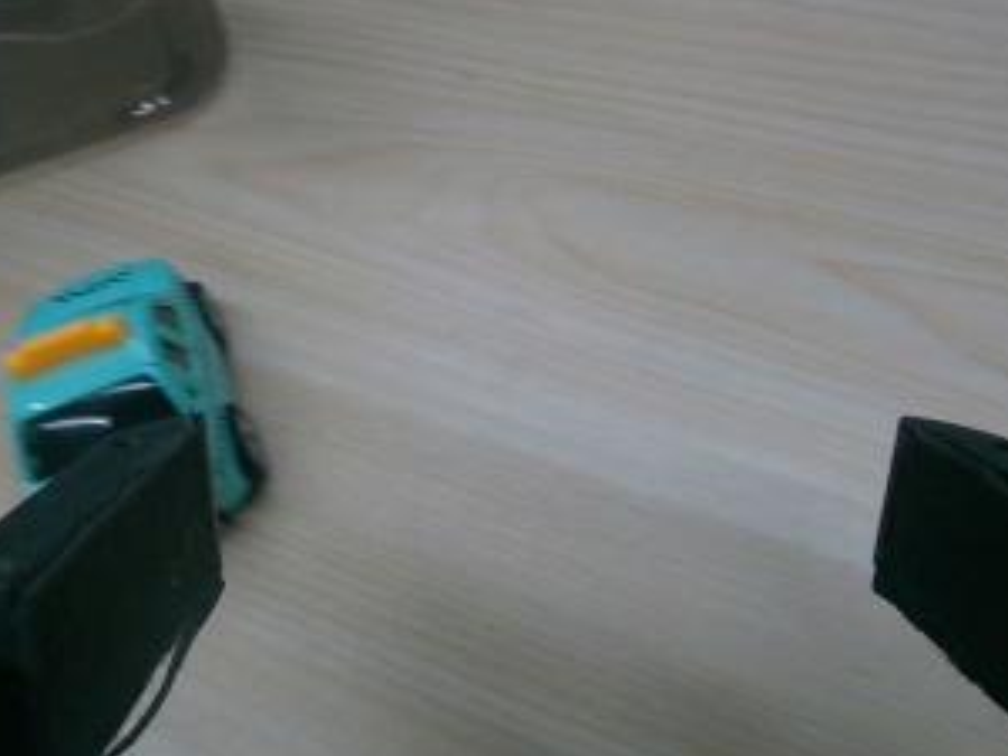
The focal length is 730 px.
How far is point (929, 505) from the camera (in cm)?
7.8
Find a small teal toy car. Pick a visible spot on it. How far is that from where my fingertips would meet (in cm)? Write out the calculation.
Where the fingertips would meet: at (537, 435), depth ≈ 11.2 cm
Small teal toy car: at (115, 361), depth ≈ 12.9 cm
Forward = object depth - fingertip depth = 12.9 - 11.2 = 1.7 cm
Right of the fingertips ≈ -7.3 cm
Down from the fingertips ≈ -1.2 cm
Total distance = sqrt(forward^2 + right^2 + down^2) = sqrt(1.7^2 + (-7.3)^2 + (-1.2)^2) = 7.6 cm
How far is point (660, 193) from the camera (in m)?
0.185
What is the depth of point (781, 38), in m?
0.213
